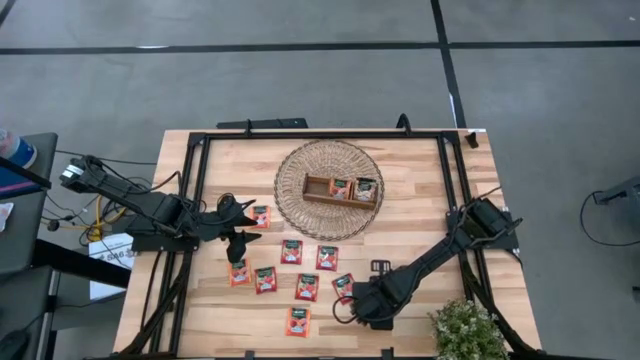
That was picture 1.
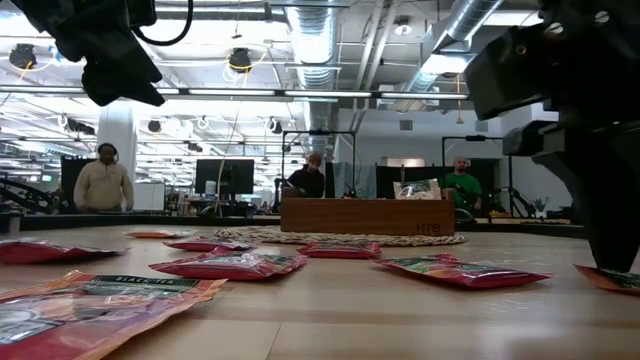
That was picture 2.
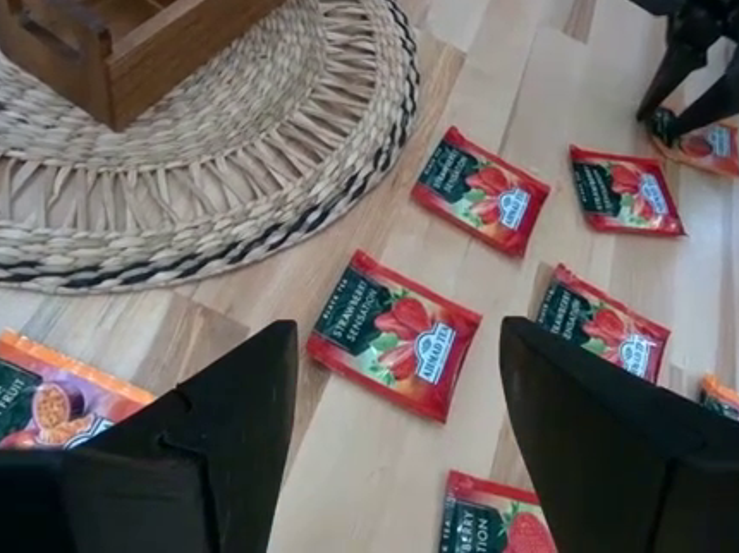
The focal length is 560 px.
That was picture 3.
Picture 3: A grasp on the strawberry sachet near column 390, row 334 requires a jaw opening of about 2.9in.
